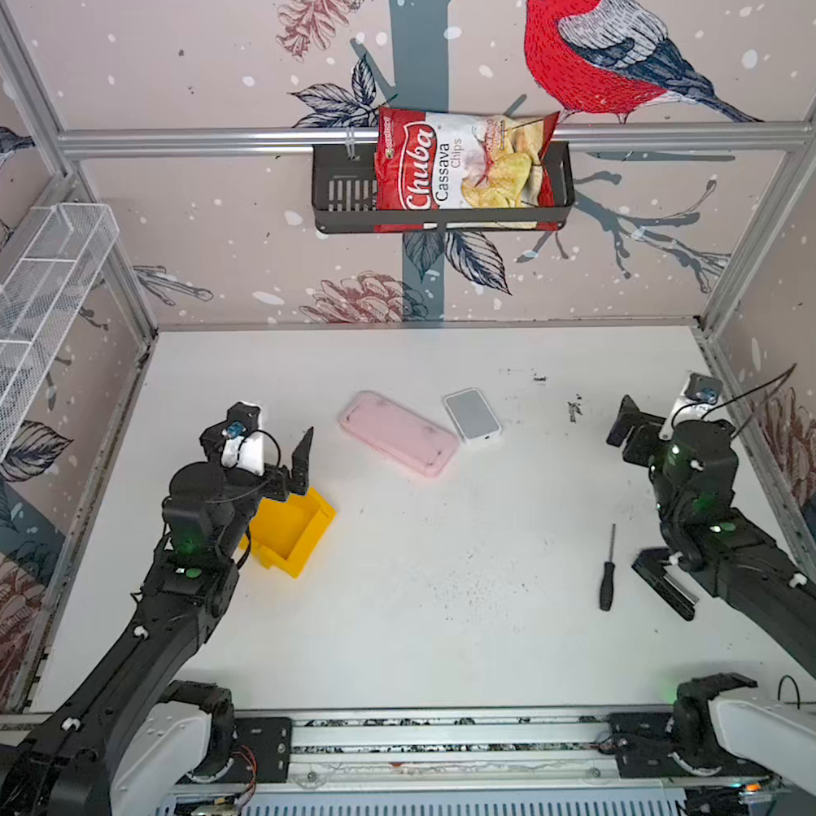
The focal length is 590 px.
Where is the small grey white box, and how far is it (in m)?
(473, 418), 1.062 m
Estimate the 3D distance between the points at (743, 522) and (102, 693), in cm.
63.5
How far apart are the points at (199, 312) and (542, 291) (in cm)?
72.1
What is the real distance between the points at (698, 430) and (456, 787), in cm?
51.9
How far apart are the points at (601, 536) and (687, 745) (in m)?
0.307
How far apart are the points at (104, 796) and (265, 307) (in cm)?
95.0
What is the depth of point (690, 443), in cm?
63.2
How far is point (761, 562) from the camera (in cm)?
57.6
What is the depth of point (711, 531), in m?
0.626
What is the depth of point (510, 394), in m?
1.122
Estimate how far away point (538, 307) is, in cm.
125.2
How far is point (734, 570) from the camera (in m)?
0.577
